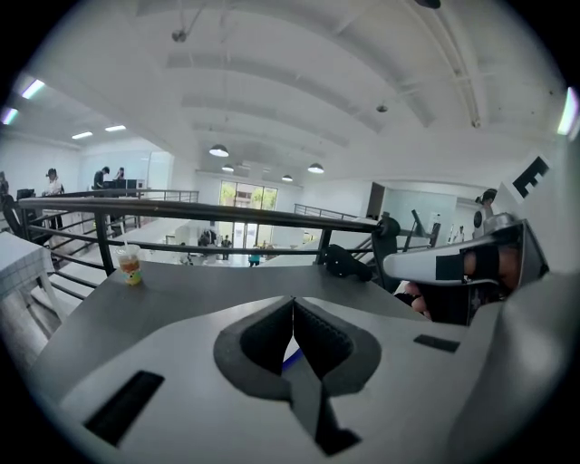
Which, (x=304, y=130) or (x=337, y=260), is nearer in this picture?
(x=337, y=260)

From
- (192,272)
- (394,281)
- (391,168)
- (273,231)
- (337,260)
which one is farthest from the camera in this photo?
(273,231)

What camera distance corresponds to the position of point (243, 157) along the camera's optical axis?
5.61 metres

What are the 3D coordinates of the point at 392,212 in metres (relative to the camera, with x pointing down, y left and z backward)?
(-0.715, -4.127, -4.867)

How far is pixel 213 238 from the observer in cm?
645.1

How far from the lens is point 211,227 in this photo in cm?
673.0

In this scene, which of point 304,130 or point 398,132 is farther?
point 304,130

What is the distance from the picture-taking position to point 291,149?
518.9 cm

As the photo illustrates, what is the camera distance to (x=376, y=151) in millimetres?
3659

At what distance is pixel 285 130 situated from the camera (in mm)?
4079

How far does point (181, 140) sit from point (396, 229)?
5.85 metres

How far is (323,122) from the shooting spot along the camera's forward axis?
3.52 meters

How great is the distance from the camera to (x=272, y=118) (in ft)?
11.43

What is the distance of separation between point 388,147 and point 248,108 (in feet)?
14.02

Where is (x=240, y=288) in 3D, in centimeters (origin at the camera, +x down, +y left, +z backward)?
(21.9, 19.1, -47.1)

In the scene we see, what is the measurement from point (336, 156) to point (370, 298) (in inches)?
230.76

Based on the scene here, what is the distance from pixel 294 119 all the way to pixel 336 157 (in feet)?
7.80

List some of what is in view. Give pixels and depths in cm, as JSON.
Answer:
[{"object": "black metal railing", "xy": [181, 210], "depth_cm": 53.5}]
